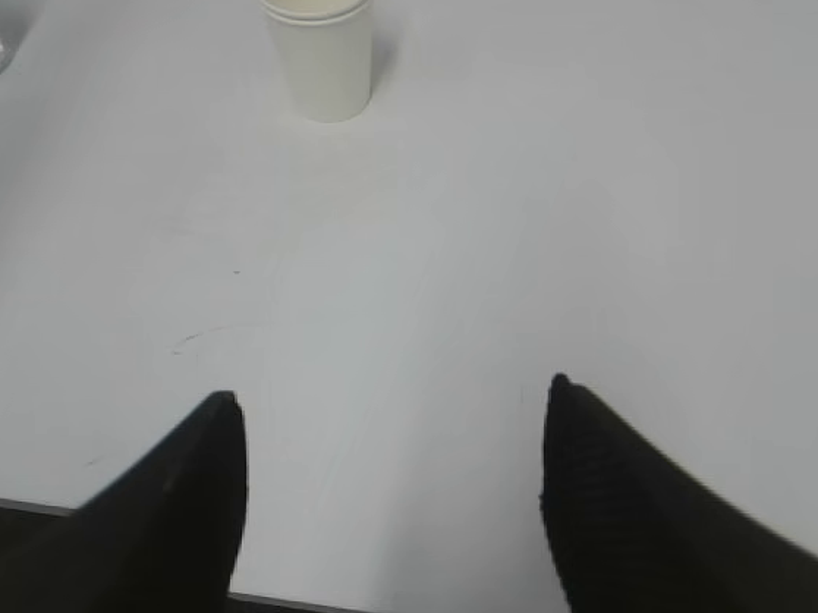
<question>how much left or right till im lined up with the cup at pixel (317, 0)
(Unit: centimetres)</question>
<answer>Left 4 centimetres</answer>
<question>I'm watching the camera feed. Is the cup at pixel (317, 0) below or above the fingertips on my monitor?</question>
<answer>Above</answer>
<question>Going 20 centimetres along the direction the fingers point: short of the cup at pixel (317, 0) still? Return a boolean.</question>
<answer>True</answer>
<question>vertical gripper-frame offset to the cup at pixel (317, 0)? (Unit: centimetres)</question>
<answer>Up 5 centimetres</answer>
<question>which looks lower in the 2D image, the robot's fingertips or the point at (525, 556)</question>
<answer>The point at (525, 556)</answer>
